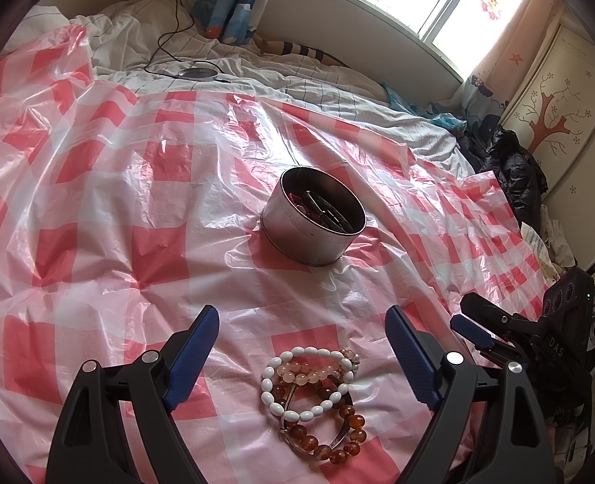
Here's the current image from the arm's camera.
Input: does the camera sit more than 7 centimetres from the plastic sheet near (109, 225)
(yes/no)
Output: Yes.
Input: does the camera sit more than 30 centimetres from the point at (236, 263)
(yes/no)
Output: No.
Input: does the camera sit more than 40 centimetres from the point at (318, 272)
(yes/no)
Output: No.
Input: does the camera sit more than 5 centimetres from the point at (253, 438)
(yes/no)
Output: Yes.
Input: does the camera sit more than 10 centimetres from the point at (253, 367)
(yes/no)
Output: Yes.
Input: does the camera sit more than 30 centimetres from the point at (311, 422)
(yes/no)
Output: No.
